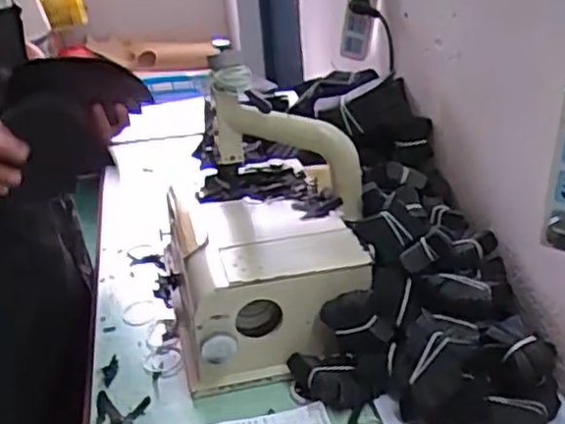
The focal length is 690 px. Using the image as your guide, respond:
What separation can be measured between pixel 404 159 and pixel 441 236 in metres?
0.231

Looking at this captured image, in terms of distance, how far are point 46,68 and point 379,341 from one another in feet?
1.862

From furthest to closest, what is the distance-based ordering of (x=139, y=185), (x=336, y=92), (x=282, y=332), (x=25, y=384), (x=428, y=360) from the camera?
(x=139, y=185) > (x=25, y=384) > (x=336, y=92) > (x=282, y=332) > (x=428, y=360)

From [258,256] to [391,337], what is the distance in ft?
0.611

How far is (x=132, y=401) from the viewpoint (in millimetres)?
823

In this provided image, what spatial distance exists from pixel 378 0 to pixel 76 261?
672mm

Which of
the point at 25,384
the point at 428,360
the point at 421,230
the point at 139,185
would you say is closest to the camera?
the point at 428,360

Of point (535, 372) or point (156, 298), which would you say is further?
point (156, 298)

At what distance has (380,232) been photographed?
87.8 centimetres

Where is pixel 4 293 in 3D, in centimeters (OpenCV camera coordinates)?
(-45.6, 13.4, 114.1)

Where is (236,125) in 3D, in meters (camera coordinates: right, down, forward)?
(-0.064, -0.123, 0.982)

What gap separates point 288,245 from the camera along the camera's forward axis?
87.0 centimetres

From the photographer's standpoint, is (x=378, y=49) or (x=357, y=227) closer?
(x=357, y=227)

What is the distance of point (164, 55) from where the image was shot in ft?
9.192

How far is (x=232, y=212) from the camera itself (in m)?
0.975

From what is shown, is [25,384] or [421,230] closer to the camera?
[421,230]

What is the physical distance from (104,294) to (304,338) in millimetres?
364

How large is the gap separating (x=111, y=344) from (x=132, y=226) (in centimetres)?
30.1

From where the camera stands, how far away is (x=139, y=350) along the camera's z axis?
915 millimetres

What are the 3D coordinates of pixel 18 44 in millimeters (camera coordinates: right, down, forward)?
(-364, -231, 959)

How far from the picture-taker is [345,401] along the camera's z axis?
0.828 meters

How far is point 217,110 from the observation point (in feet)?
3.122

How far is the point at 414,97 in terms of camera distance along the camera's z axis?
3.787 ft
